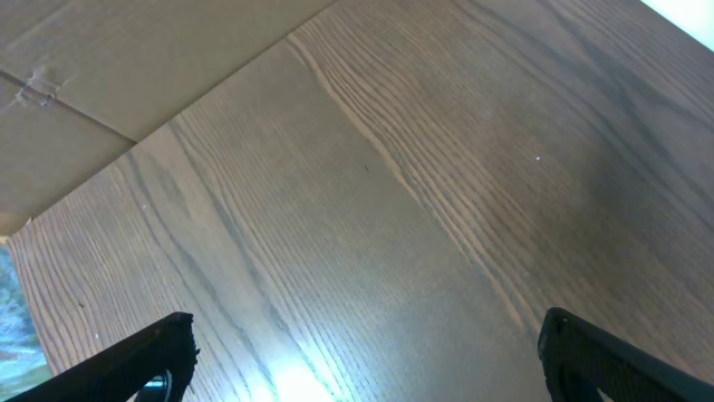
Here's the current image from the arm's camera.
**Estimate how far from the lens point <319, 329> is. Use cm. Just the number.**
37.3

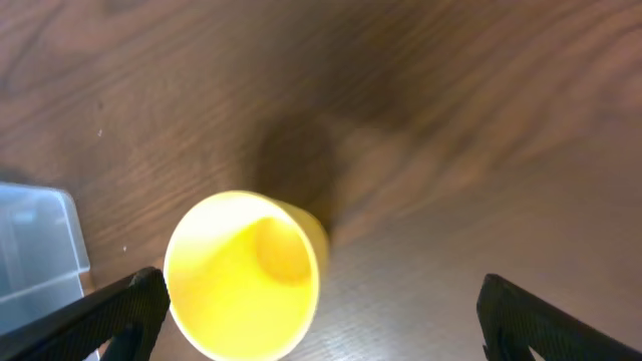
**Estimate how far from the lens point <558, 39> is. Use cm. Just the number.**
20.2

